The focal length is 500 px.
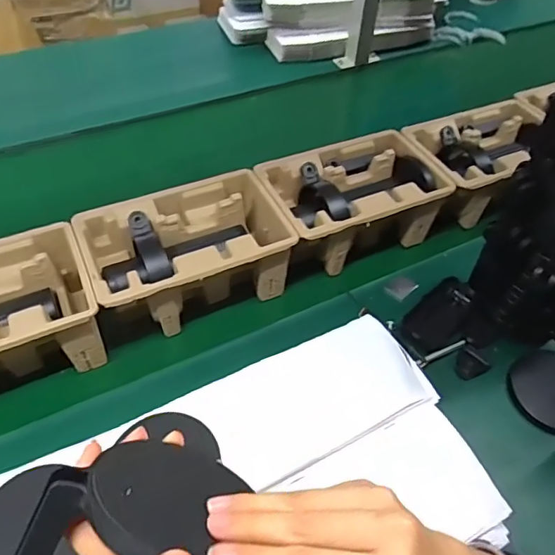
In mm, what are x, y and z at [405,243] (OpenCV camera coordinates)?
(179, -48, 697)

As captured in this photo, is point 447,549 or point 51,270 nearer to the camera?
point 447,549

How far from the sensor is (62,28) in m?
1.904

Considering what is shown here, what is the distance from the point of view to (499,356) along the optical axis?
57.8 centimetres

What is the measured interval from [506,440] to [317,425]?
223 mm

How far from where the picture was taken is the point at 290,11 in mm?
1018

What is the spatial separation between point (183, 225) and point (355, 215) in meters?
0.207

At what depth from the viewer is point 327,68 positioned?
1023 mm

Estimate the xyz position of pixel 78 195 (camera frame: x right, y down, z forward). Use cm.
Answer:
(-43.9, -18.1, 110.8)

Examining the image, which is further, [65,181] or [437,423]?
[65,181]

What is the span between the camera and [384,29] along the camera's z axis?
3.456 ft

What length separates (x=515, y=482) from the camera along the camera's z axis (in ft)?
1.704

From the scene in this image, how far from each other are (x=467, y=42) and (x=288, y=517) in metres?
1.142

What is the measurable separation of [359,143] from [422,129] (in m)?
0.094

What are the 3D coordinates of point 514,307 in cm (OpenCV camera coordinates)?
(26.3, 3.4, 55.0)

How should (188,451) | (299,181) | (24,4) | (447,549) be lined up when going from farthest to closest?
(24,4)
(299,181)
(188,451)
(447,549)

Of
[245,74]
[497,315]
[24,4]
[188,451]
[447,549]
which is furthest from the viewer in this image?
[24,4]

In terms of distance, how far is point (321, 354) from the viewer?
508mm

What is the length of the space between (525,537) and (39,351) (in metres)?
0.542

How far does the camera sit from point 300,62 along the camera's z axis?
1047mm

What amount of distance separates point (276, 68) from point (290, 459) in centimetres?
87.2

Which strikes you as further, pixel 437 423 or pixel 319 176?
pixel 319 176

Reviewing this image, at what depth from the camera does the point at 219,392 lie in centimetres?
47.5
